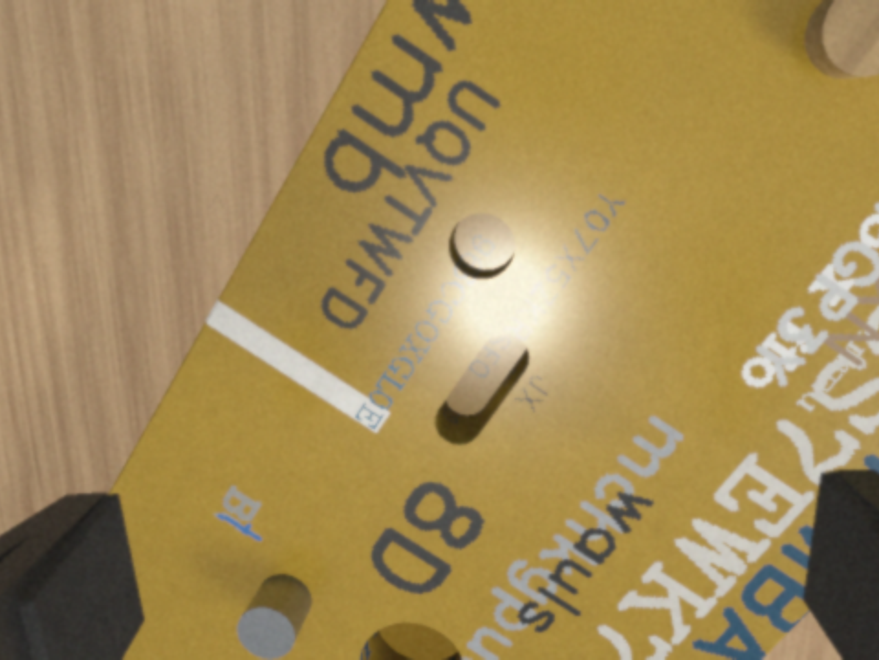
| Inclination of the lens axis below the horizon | 73° |
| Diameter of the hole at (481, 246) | 1.0 cm |
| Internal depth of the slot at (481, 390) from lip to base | 1.3 cm |
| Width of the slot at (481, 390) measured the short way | 0.7 cm |
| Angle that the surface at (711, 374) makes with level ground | 0° |
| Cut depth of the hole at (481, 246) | 0.8 cm |
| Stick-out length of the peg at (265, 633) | 0.9 cm |
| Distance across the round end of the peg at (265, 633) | 0.9 cm |
